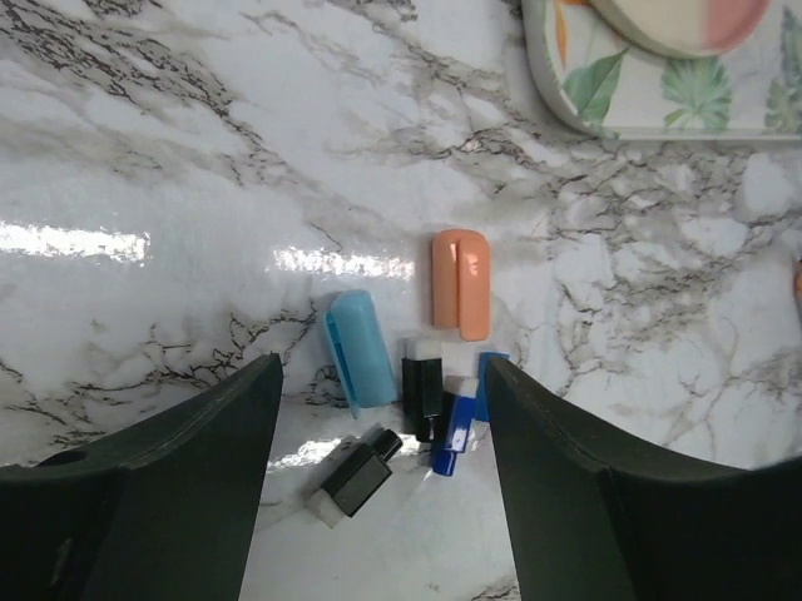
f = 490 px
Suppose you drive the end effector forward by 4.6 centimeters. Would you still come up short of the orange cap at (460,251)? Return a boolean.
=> True
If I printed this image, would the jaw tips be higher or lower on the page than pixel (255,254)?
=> Lower.
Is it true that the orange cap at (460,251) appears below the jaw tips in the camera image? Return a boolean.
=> False.
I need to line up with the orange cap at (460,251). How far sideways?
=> Right by 0.028 meters.
